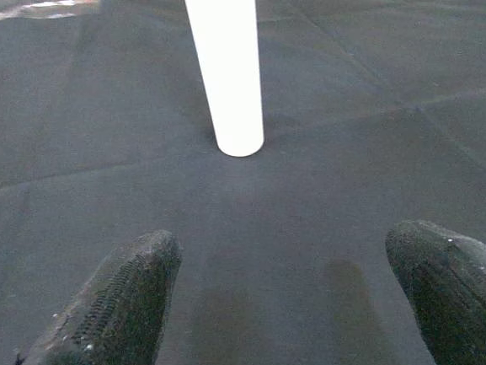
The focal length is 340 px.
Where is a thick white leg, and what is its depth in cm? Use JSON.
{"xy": [224, 24], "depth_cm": 18.2}
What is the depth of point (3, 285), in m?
0.183
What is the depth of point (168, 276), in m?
0.090
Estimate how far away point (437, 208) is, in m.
0.202
